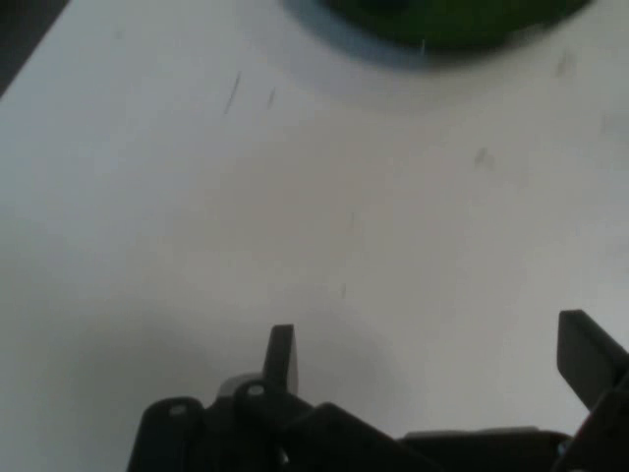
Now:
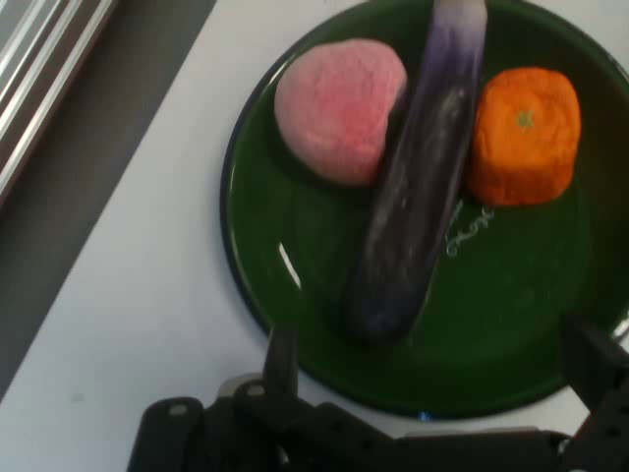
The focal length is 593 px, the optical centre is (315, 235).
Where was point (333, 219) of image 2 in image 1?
out of view
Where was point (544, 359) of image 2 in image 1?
[527, 25]
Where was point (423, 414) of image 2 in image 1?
[422, 50]
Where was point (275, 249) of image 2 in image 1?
out of view
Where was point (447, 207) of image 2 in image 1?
out of view
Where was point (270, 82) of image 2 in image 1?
out of view
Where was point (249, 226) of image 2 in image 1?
out of view
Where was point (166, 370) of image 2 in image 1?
[199, 22]
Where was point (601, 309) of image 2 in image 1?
out of view
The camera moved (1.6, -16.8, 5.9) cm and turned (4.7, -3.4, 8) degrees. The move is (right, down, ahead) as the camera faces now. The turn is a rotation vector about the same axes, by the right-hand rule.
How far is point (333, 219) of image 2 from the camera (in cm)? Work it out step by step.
In image 1: out of view, so can't triangulate
Depth by eye ≈ 33.5 cm
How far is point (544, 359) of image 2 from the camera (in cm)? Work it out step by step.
In image 1: (527, 25)
Lens distortion: small
Corrected for the turn = (527, 25) rotated by (-4.7, 3.4, -8) degrees = (533, 45)
Disparity in y = 45 - 359 = -314 px
Pixels from centre = 45 - 235 = -190 px
Depth = (focal length × move down - pixels from centre × move ahead) / disparity = (593 × (-16.8) - (-190) × 5.9) / (-314) = (-9962.4 - (-1121)) / (-314) = -8841.4 / (-314) = 28.2 cm
